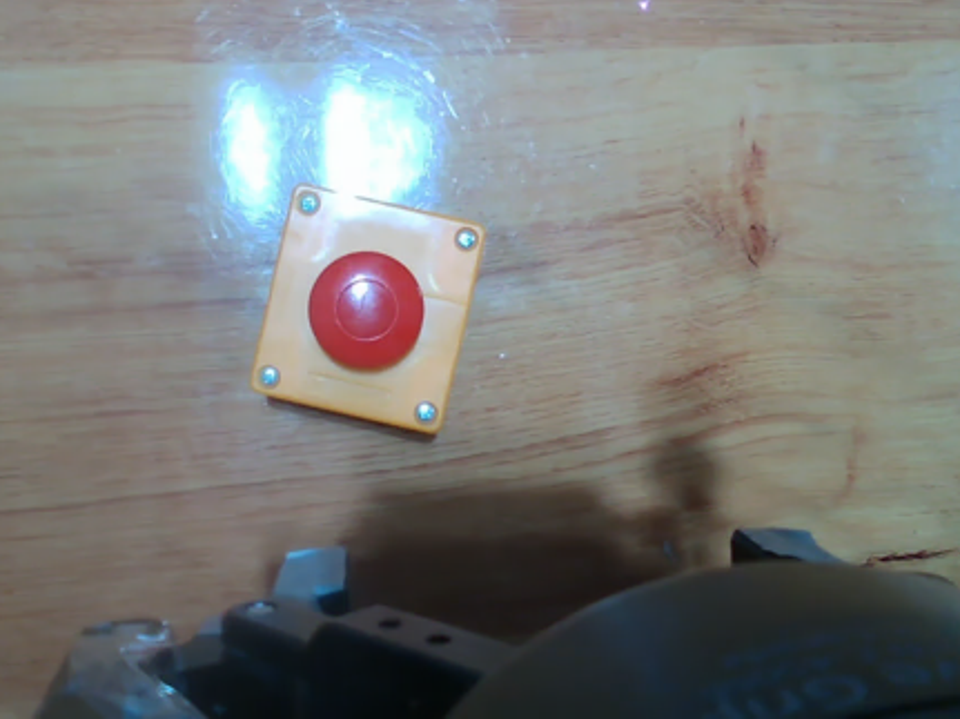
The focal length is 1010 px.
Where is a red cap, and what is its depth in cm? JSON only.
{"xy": [366, 299], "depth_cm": 33.8}
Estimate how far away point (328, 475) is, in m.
0.425
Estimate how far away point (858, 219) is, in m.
0.421
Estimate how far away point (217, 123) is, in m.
0.422
